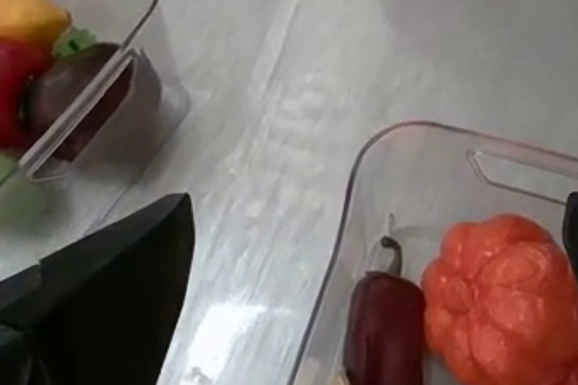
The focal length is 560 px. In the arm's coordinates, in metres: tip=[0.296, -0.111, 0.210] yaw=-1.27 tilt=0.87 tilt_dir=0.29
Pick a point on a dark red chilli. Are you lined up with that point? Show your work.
Dark red chilli: pixel (382, 336)
Where the gripper would land, going straight down: (346, 357)
Offset right in the picture ≈ 0.018 m
Offset up in the picture ≈ 0.008 m
Picture right, in the arm's axes = (cos(yaw), sin(yaw)) = (cos(-1.27), sin(-1.27)) = (0.296, -0.955)
Picture up, in the arm's axes = (-sin(yaw), cos(yaw)) = (0.955, 0.296)
Move = offset right × picture right + offset up × picture up = 0.018 × (0.296, -0.955) + 0.008 × (0.955, 0.296) = (0.013, -0.015) m
Target = tip + move = (0.296, -0.111) + (0.013, -0.015) = (0.309, -0.126) m
Length of the move = √(0.013² + (-0.015)²) = 0.01985 m
Lined up (within 0.02 m)? 0.01985 < 0.02, so yes
